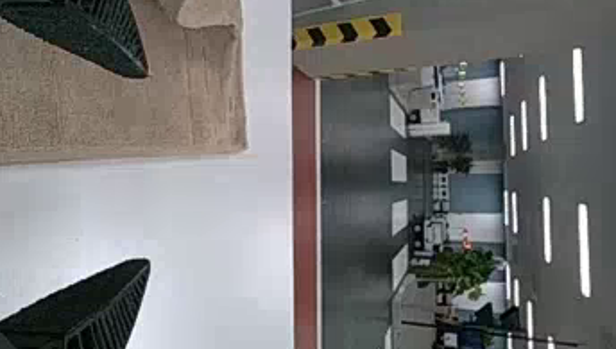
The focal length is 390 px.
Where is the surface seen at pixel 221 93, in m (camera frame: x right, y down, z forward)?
(-0.104, -0.096, 0.460)

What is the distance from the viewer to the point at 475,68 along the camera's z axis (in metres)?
13.698

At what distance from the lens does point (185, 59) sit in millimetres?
407

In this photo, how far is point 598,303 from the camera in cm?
503.2

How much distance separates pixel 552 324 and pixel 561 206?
2.504 metres

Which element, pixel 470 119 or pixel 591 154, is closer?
pixel 591 154

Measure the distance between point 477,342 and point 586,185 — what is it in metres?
9.238

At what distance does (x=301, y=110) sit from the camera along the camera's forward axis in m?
2.983

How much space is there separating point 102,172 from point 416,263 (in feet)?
30.378

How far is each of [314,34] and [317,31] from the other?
3.1 centimetres

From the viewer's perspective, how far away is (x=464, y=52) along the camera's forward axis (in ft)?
8.197

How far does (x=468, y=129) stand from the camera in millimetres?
14468

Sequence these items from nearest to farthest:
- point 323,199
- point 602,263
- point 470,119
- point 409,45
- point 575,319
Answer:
point 409,45, point 323,199, point 602,263, point 575,319, point 470,119

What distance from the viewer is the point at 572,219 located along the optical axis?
6140mm

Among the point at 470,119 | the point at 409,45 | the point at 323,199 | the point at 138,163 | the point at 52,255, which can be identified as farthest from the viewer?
the point at 470,119

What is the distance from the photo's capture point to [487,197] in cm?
1472.8

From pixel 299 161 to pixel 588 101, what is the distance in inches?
179.18

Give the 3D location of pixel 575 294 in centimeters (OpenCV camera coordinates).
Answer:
(407.6, 183.0, 601.1)

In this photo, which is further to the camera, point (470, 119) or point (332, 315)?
point (470, 119)

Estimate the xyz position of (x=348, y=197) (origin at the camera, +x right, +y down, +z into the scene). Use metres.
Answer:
(0.425, 0.248, 4.190)

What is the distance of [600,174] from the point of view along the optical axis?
4825mm

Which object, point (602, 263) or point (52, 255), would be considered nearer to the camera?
point (52, 255)

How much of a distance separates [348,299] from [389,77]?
160.72 inches
